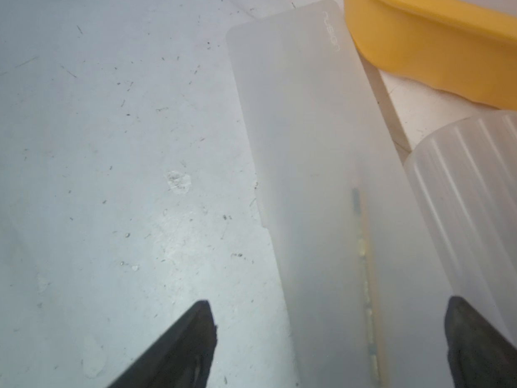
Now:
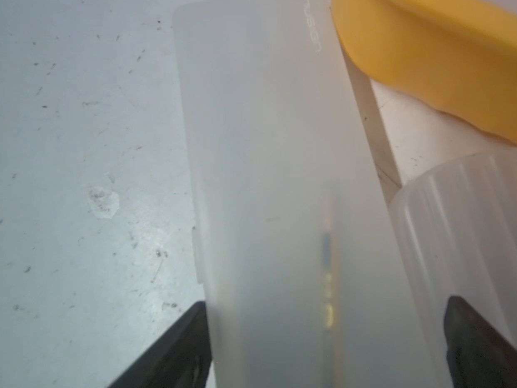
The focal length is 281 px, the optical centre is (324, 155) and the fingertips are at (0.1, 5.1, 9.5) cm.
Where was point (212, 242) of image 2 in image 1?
[266, 203]
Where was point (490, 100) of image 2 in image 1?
[474, 74]
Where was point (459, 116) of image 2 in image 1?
[454, 92]
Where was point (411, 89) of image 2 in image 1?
[413, 74]
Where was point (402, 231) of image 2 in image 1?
[414, 183]
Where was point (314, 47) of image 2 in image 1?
[334, 48]
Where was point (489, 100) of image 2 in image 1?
[474, 75]
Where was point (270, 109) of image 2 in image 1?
[302, 100]
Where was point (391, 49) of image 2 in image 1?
[394, 43]
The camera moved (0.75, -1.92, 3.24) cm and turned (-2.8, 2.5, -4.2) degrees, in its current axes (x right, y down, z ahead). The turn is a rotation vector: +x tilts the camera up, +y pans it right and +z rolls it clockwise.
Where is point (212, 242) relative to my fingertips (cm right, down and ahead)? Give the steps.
Same point in image 1: (266, 203)
Lens distortion: small
With the camera's turn undone = (266, 203) rotated by (2.8, -2.5, 4.2) degrees = (251, 185)
Shift in y = 185 - 242 = -57 px
Pixels from centre = 185 - 155 = 30 px
Depth = (focal length * move down - pixels from centre * move ahead) / shift = (281 * (-1.92) - 30 * 3.24) / (-57) = (-539.52 - 97.2) / (-57) = -636.72 / (-57) = 11.2 cm
Right of the camera ~ -4.5 cm
Down from the camera ~ 3.2 cm
From the fingertips = (right, down, depth) - fingertips = (-4.5, 3.2, 11.2) - (0.1, 5.1, 9.5) = (-4.6, -1.9, 1.7) cm
Is that point where the fingertips would close? no
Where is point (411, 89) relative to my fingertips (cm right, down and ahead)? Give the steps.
Same point in image 1: (413, 74)
Lens distortion: small, but non-square pixels can throw off triangulation
Depth by eye ~ 12.9 cm
Right of the camera ~ 4.0 cm
Down from the camera ~ -2.8 cm
From the fingertips = (right, down, depth) - fingertips = (4.0, -2.8, 12.9) - (0.1, 5.1, 9.5) = (3.9, -7.9, 3.4) cm
Is that point where the fingertips would close? no
